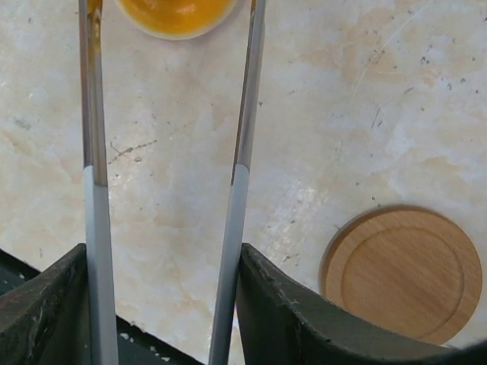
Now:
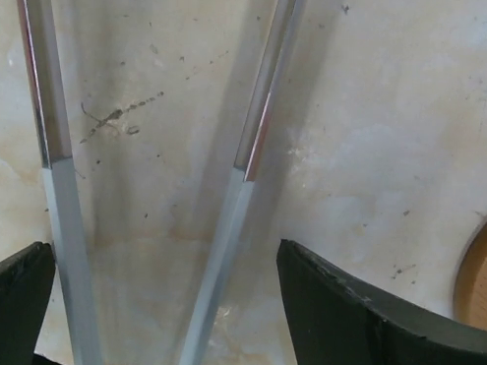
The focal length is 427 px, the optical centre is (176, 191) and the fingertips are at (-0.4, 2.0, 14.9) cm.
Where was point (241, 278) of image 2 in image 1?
[192, 251]
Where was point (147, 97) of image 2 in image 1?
[147, 142]
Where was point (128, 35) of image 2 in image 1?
[140, 108]
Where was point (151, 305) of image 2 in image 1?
[138, 263]
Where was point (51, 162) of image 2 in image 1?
[95, 184]
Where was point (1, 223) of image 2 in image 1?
[57, 206]
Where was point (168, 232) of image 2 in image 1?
[153, 220]
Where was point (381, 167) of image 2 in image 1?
[277, 193]
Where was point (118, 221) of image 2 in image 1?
[125, 211]
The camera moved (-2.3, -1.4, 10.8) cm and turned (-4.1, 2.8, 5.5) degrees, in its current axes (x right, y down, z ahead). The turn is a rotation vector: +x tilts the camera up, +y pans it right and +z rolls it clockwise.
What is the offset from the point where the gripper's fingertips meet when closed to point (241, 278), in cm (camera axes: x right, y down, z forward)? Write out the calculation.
Match in image 1: (192, 251)
Lens distortion: small
With the camera's turn undone = (192, 251) rotated by (4.1, -2.8, -5.5) degrees = (175, 219)
Parallax in x = 175 − 241 = -66 px
Pixels from centre = 175 − 176 = -1 px
Depth = (focal length × move right − pixels from centre × move ahead) / parallax = (427 × (-2.3) − (-1) × 10.8) / (-66) = (-982.1 − (-10.8)) / (-66) = -971.3 / (-66) = 14.7 cm
Right of the camera = (x − centre x) × depth / focal length = (241 − 176) × 14.7 / 427 = 2.2 cm
Down from the camera = (y − centre y) × depth / focal length = (278 − 191) × 14.7 / 427 = 3.0 cm
From the fingertips = (right, down, depth) − fingertips = (2.2, 3.0, 14.7) − (-0.4, 2.0, 14.9) = (2.6, 1.0, -0.2) cm
Would the fingertips close on that exact spot? maybe
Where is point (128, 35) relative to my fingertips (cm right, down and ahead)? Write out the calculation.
Match in image 1: (140, 108)
Lens distortion: small
With the camera's turn undone = (140, 108) rotated by (4.1, -2.8, -5.5) degrees = (109, 80)
Parallax in y = 80 − 35 = 45 px
Pixels from centre = 80 − 191 = -111 px
Depth = (focal length × move down − pixels from centre × move ahead) / parallax = (427 × (-1.4) − (-111) × 10.8) / 45 = (-597.8 − (-1198.8)) / 45 = 601 / 45 = 13.4 cm
Right of the camera = (x − centre x) × depth / focal length = (128 − 176) × 13.4 / 427 = -1.5 cm
Down from the camera = (y − centre y) × depth / focal length = (35 − 191) × 13.4 / 427 = -4.9 cm
From the fingertips = (right, down, depth) − fingertips = (-1.5, -4.9, 13.4) − (-0.4, 2.0, 14.9) = (-1.1, -6.9, -1.5) cm
Would the fingertips close on that exact spot? no
